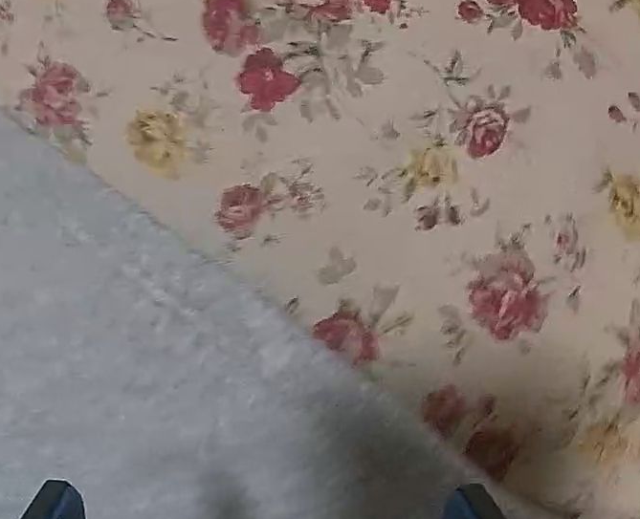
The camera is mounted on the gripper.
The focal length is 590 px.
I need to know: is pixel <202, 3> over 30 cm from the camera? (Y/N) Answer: N
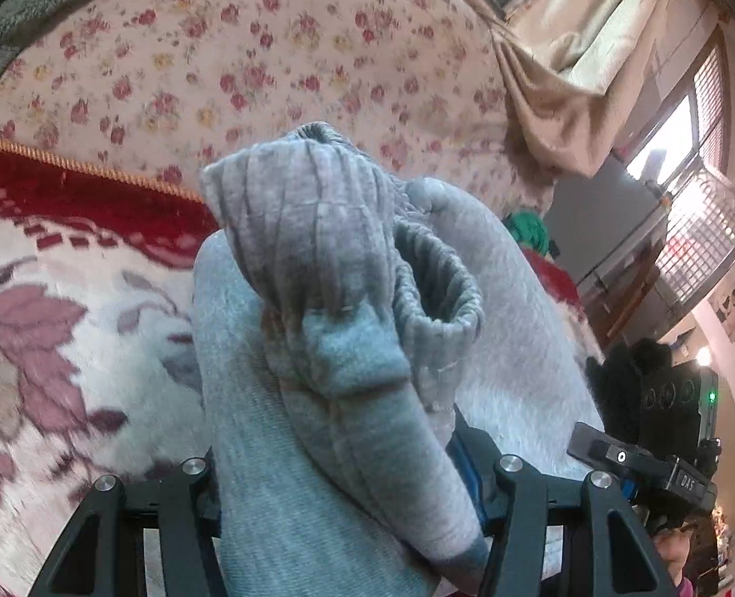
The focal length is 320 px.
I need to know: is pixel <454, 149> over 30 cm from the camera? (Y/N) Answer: Y
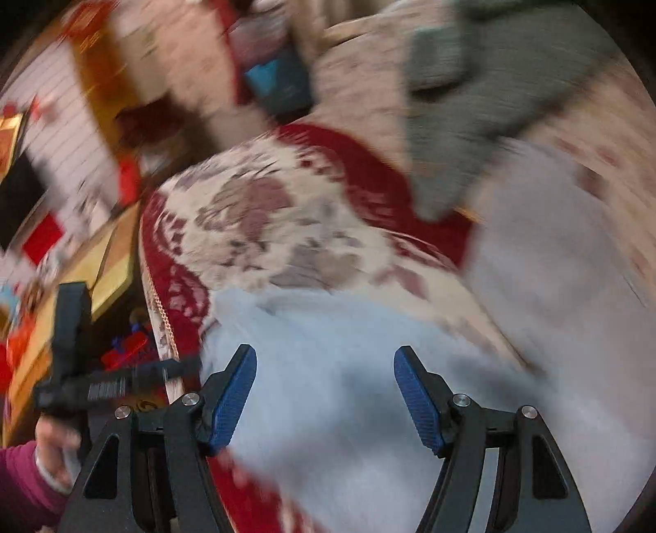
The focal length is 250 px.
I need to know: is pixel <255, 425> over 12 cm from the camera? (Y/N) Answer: Y
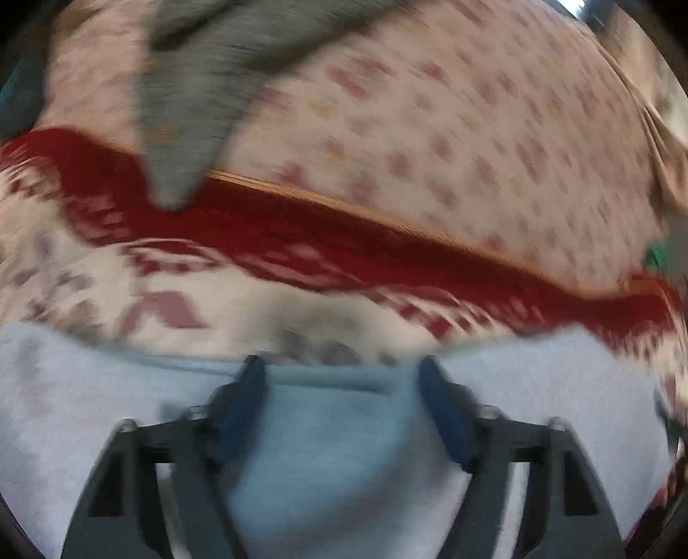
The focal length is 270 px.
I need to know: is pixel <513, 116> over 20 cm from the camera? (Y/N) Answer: Y
